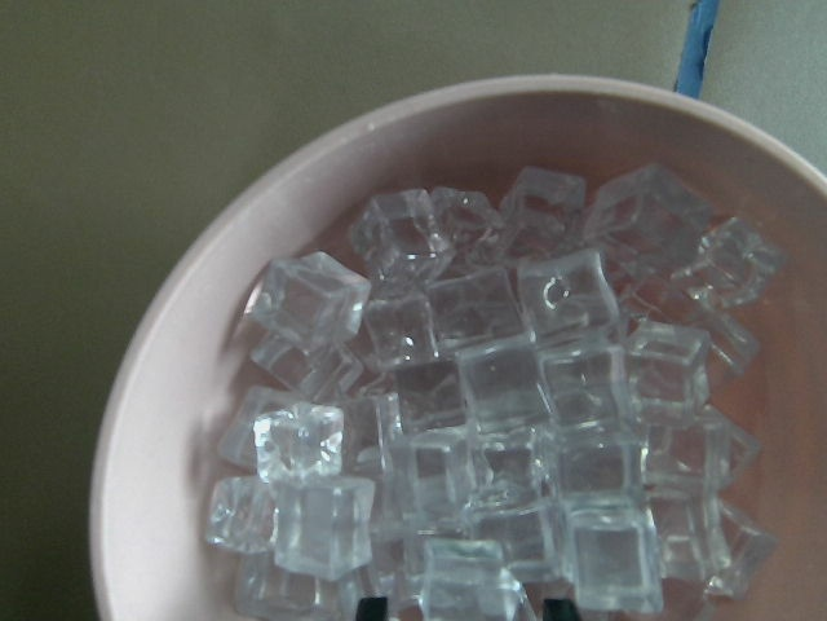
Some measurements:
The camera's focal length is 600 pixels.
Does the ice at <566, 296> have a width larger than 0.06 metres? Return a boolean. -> False
